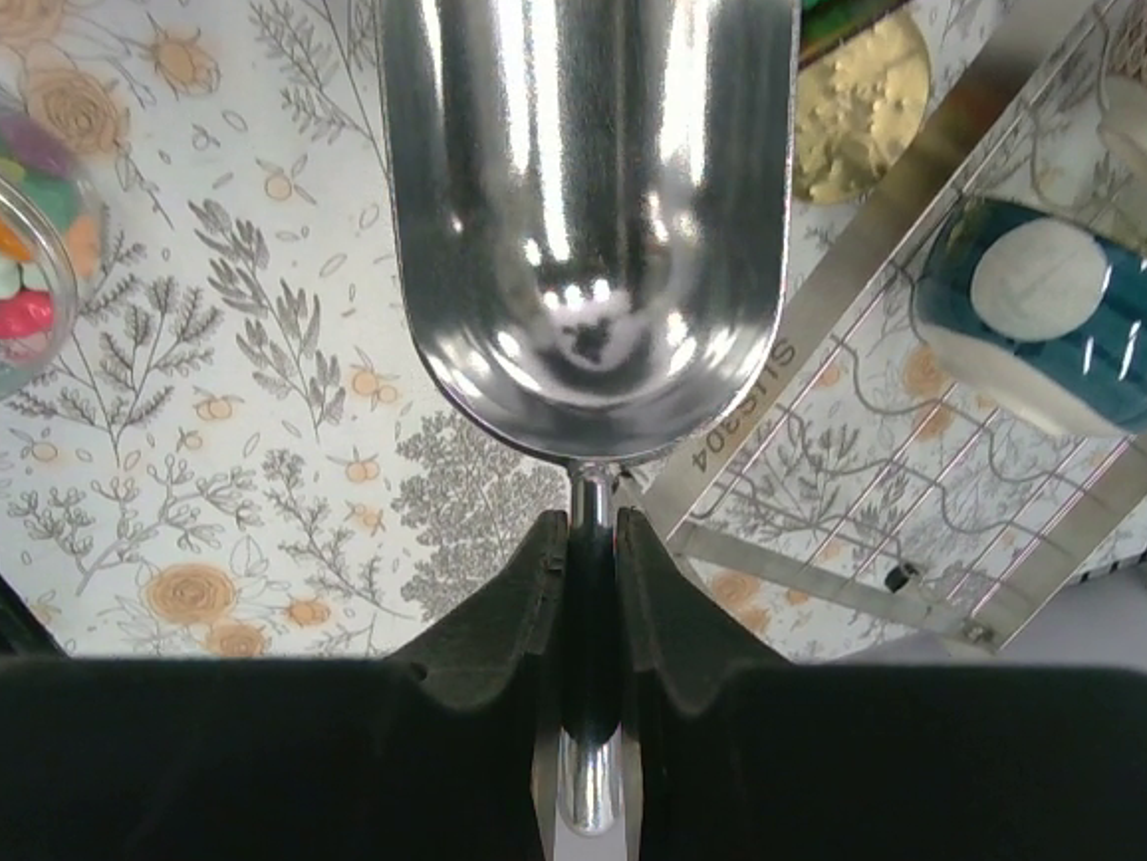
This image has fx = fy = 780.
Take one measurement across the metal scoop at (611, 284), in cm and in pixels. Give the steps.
Actual span ≈ 5.8 cm
Opposite edges: (401, 284), (782, 284)
Span in the image = 782 - 401 = 381 px
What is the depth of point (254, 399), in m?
0.328
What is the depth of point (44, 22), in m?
0.239
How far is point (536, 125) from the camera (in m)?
0.109
